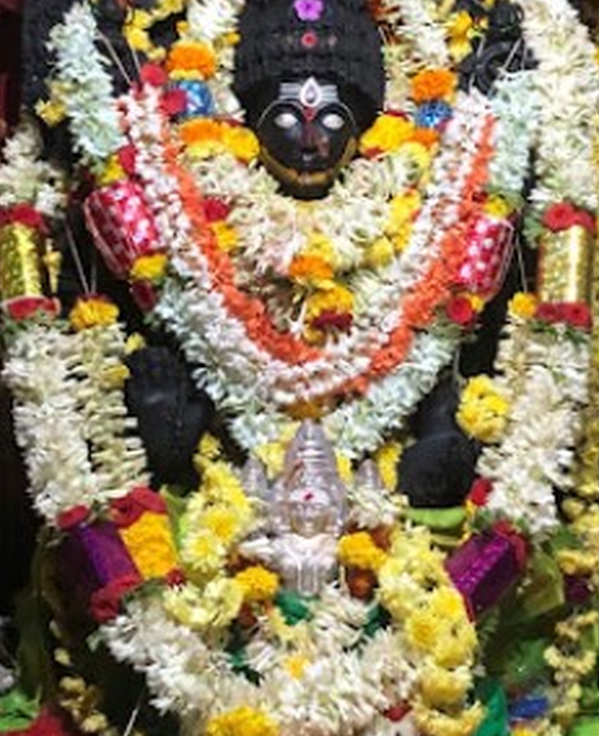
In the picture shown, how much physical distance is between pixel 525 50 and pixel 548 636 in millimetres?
1355

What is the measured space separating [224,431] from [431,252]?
0.61m

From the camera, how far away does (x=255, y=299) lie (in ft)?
14.4

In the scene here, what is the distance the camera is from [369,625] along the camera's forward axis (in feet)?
13.6

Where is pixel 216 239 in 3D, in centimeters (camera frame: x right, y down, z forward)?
(-18, -28, 435)

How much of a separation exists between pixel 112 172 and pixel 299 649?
3.70 feet

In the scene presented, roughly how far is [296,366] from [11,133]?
1.23 metres

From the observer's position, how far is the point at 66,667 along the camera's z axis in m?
4.51

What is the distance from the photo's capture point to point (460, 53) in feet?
15.0

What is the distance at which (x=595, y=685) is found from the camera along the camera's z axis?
478 cm

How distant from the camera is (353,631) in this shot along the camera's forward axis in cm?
409

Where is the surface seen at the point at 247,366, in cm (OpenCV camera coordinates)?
(-11, 0, 433)

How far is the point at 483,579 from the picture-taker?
425cm

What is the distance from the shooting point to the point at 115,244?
4.39 meters

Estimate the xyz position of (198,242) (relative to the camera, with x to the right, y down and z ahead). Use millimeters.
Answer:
(-216, -269, 4322)

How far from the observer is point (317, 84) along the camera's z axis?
4.41 m

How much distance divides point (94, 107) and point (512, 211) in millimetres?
963

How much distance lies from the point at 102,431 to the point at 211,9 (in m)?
0.97
